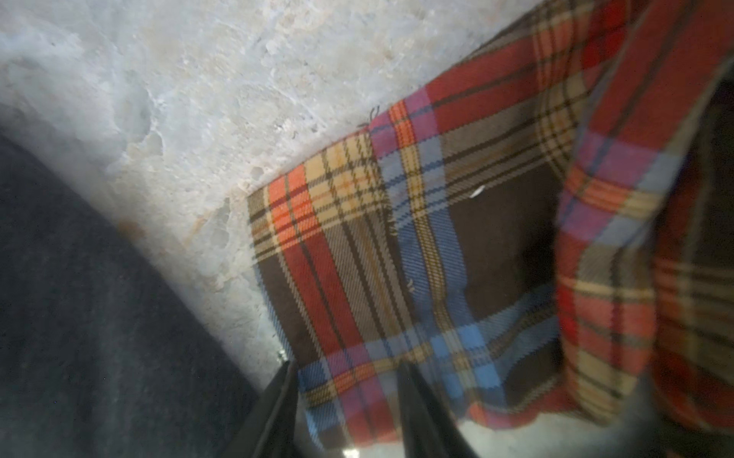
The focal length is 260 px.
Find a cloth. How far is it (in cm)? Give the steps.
Pixel: (406, 237)
Opposite edges: (484, 45), (523, 424)
Size in pixels = √((523 - 484)² + (424 - 45)²) = 381 px
Physical size ≈ 11.9 cm
Distance = focal length × physical size / size in pixels = 260 × 11.9 / 381 = 8.1 cm
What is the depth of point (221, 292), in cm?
10.5
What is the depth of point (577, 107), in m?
0.091
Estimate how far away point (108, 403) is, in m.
0.079
